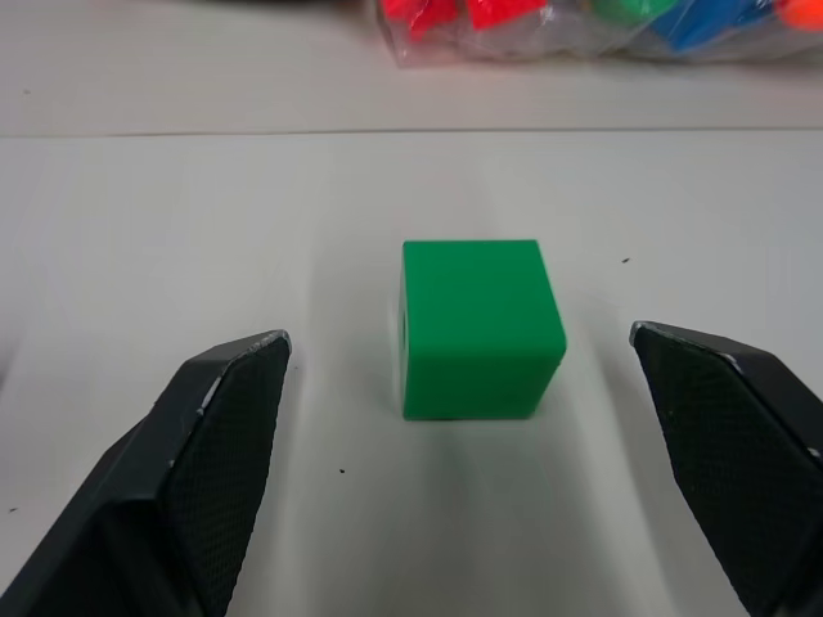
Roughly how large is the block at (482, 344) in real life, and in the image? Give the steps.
True size ~ 3.8 cm
Edge pixels: (482, 241), (482, 418)
Apparent size = 418 - 241 = 177 px
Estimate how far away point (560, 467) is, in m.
0.109
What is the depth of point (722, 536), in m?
0.075
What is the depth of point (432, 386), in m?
0.097
